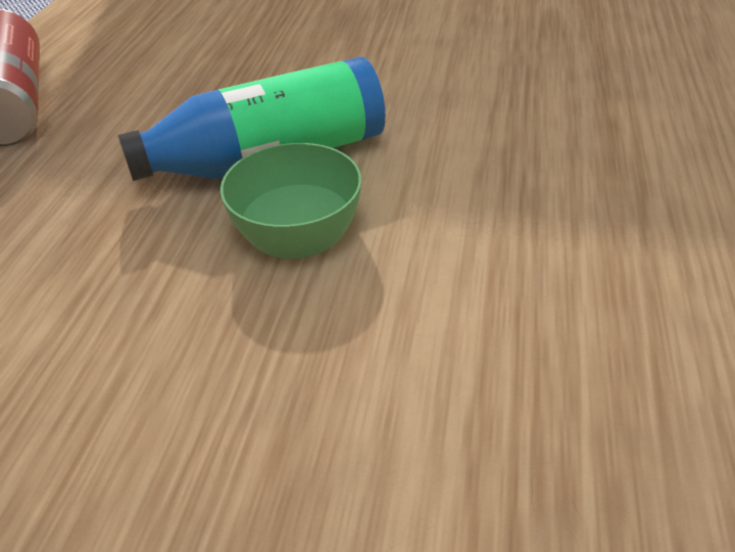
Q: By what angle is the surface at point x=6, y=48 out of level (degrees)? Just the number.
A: 31
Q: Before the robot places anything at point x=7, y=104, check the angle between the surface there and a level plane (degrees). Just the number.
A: 90
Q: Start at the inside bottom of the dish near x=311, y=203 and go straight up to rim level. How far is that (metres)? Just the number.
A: 0.026
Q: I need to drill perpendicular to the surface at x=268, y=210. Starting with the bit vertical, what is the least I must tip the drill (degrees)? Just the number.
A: 0
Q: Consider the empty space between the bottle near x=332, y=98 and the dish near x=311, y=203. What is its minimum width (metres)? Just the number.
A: 0.011
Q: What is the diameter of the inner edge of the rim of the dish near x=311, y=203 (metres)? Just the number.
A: 0.079
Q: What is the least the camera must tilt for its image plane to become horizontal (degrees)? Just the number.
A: 46
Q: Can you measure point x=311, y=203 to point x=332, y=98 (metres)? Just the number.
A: 0.073
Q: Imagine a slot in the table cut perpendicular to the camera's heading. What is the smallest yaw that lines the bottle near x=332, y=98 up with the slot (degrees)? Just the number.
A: 24
